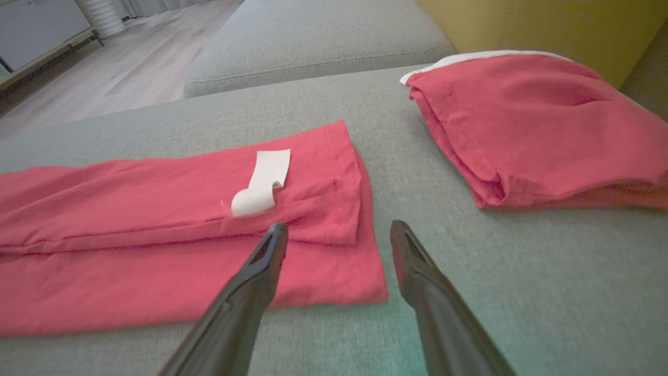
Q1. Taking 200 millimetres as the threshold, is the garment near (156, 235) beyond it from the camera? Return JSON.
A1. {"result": false}

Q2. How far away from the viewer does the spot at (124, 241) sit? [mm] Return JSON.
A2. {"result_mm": 155}

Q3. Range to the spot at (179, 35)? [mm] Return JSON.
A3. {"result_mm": 1998}

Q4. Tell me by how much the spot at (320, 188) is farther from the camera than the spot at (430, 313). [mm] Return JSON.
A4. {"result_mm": 86}

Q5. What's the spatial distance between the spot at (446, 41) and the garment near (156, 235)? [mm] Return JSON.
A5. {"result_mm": 563}

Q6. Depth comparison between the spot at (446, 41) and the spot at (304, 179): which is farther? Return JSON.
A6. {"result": "spot at (446, 41)"}

